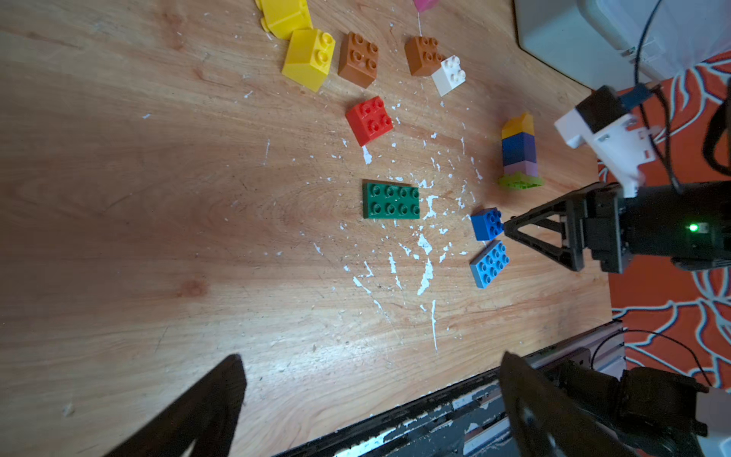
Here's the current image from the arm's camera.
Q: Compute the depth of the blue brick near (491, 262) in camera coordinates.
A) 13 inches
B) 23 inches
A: A
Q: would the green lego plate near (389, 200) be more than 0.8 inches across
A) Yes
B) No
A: A
